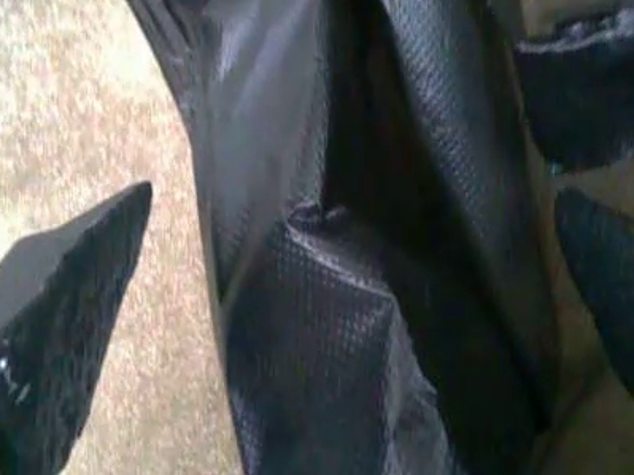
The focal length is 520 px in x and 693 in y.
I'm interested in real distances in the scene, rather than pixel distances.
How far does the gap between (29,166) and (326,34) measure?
1.186 feet

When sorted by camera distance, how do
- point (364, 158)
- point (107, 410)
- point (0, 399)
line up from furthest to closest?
point (107, 410) → point (364, 158) → point (0, 399)

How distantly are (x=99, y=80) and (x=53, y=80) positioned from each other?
3.6cm

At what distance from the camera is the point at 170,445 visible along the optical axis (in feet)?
1.181

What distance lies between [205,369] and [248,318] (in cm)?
28.0

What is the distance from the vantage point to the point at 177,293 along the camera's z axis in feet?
1.258

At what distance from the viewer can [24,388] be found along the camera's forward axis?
8.0 cm

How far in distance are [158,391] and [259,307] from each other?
28.8 cm

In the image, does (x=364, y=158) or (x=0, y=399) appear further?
(x=364, y=158)

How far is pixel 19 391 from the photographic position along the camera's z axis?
7.8 cm

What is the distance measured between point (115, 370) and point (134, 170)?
11.6cm

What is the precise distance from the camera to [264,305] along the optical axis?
0.106 m

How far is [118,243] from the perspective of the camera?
0.111 metres

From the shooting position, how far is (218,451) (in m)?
0.362

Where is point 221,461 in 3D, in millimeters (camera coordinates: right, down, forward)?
(-66, 116, 361)

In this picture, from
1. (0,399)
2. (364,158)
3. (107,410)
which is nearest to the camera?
(0,399)

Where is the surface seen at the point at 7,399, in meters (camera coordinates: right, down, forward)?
(-0.045, 0.018, 0.075)

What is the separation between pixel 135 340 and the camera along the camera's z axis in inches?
14.65

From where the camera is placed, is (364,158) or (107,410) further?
(107,410)

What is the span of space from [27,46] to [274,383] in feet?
1.341

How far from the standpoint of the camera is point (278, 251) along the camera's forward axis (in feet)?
0.335

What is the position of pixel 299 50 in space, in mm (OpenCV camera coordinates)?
(-4, -30, 110)
